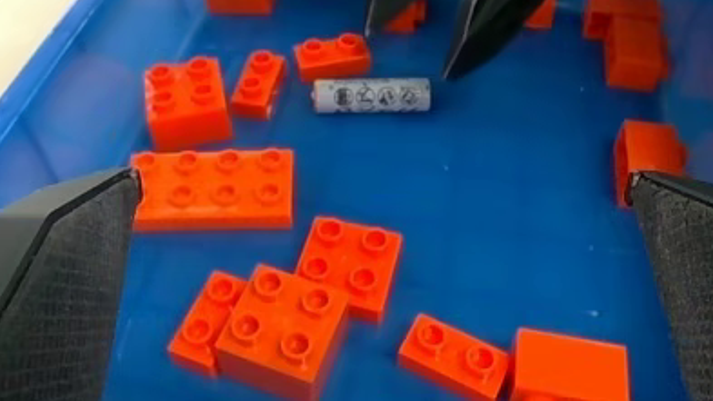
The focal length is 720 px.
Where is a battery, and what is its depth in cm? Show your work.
Location: (371, 98)
Edges: (312, 96), (430, 96)
Size in the image = 430 − 312 = 118 px
Real size ≈ 4.5 cm
Depth = focal length × real size ÷ size in the image = 720 × 4.5 ÷ 118 = 27.5 cm
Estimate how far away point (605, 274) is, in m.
0.23
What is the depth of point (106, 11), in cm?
25.5
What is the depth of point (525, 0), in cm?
24.5
